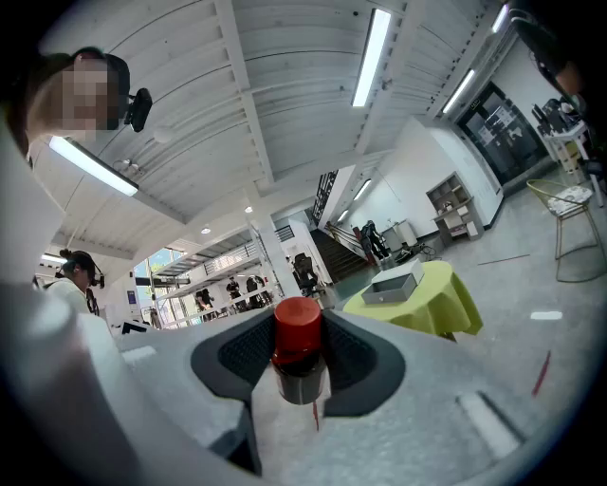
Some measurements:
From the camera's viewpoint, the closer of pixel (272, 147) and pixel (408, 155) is pixel (272, 147).
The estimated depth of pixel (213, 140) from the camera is 4.7 feet.
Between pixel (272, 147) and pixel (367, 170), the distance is 10.7 feet.
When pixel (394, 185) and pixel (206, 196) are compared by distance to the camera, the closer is pixel (206, 196).
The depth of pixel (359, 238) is 13.8 feet.
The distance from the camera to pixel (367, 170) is 13.1 feet.
